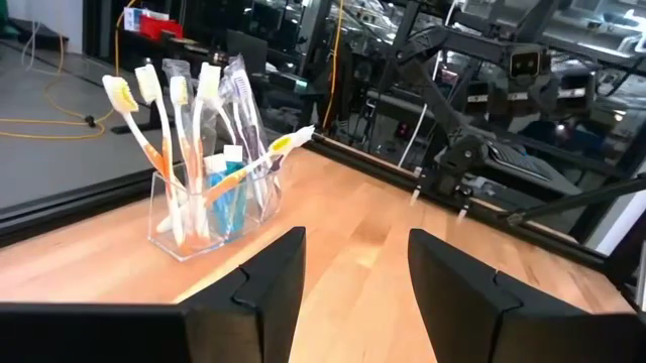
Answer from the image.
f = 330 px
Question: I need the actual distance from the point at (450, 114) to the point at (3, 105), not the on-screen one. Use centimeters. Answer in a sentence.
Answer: The estimated distance from the point at (3, 105) to the point at (450, 114) is 317.3 centimeters.

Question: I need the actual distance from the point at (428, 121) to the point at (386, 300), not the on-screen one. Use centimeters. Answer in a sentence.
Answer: The estimated distance from the point at (386, 300) to the point at (428, 121) is 86.0 centimeters.

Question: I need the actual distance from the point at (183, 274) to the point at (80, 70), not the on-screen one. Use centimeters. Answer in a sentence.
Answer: The estimated distance from the point at (80, 70) to the point at (183, 274) is 456.4 centimeters.

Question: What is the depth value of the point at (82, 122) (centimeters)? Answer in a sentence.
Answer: The photo places the point at (82, 122) at a depth of 254.3 centimeters.

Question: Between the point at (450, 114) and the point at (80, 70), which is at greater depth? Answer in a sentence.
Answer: Given the point at (450, 114) and the point at (80, 70), the farther one from the lens is the point at (80, 70).

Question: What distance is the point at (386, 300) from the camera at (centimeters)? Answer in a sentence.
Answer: The z-distance from the camera to the point at (386, 300) is 38.1 centimeters.

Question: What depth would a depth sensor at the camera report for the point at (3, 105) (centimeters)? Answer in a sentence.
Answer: Seen from the camera, the point at (3, 105) lies at a depth of 239.2 centimeters.

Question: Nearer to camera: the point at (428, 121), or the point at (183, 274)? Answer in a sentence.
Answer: Between the point at (183, 274) and the point at (428, 121), the nearer to the camera turns out to be the point at (183, 274).

